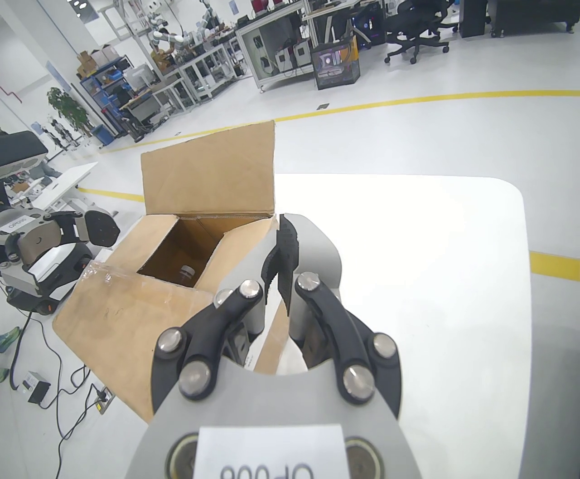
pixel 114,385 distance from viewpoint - 20.8 centimetres
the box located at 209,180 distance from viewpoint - 32.2 centimetres
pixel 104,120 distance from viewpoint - 488.4 centimetres
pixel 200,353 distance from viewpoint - 6.3 centimetres
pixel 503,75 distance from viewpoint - 154.6 centimetres
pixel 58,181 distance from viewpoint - 190.6 centimetres
